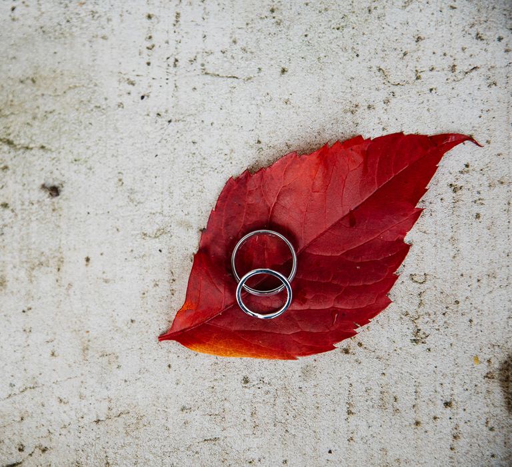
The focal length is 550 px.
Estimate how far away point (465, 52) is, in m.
0.191
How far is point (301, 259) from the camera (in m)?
0.173
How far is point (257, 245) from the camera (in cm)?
17.6
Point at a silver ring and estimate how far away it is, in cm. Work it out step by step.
Pixel: (293, 263)
Opposite edges: (255, 230), (275, 294)
Size in pixels = sqrt((275 - 255)^2 + (294 - 230)^2) = 67 px
Physical size ≈ 2.1 cm
Distance = focal length * physical size / size in pixels = 550 * 2.1 / 67 = 17.2 cm
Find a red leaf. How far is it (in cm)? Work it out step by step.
Pixel: (327, 240)
Opposite edges: (188, 347), (468, 136)
Size in pixels = sqrt((468 - 188)^2 + (347 - 136)^2) = 351 px
Physical size ≈ 11.1 cm
Distance = focal length * physical size / size in pixels = 550 * 11.1 / 351 = 17.4 cm
